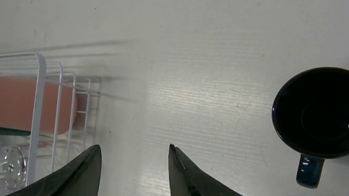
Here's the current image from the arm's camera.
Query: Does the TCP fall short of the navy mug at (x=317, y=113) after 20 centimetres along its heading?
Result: no
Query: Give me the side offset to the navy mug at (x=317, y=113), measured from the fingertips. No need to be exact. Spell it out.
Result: right by sixteen centimetres
